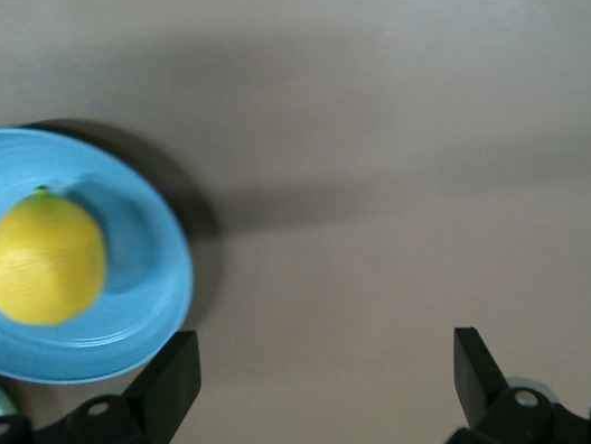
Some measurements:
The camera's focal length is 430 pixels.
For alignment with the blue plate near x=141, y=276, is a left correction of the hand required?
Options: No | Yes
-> Yes
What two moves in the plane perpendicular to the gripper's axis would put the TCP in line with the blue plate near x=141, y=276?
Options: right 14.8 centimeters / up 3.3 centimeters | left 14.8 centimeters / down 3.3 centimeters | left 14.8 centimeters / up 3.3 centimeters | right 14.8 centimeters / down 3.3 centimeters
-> left 14.8 centimeters / down 3.3 centimeters
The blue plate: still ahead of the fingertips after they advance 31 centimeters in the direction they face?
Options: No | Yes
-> No
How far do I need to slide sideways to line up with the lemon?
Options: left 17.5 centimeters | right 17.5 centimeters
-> left 17.5 centimeters
